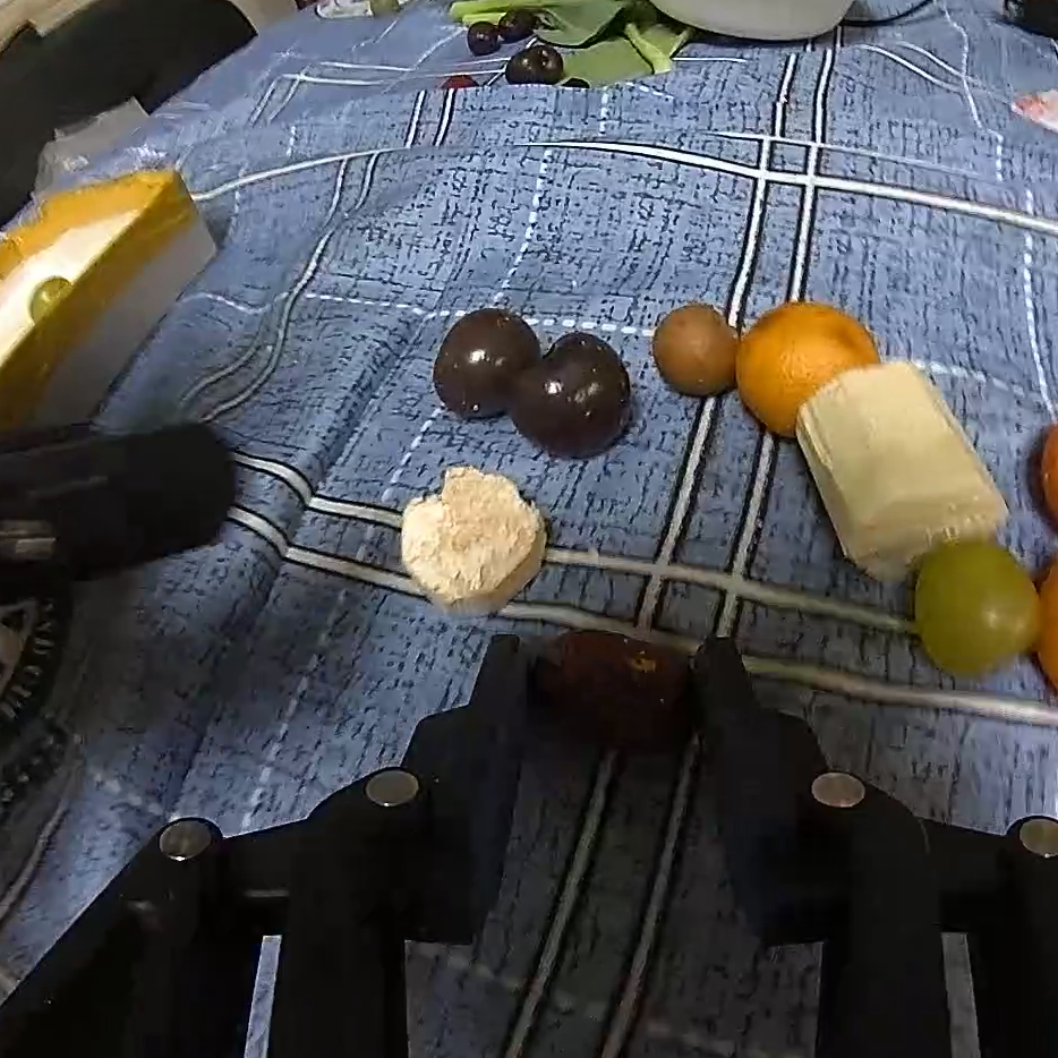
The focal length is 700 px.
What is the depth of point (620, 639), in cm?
12.1
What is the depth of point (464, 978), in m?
0.10
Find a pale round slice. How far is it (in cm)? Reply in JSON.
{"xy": [471, 538], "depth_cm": 13.8}
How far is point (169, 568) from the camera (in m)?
0.15
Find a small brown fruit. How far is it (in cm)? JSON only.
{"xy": [613, 680], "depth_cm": 11.4}
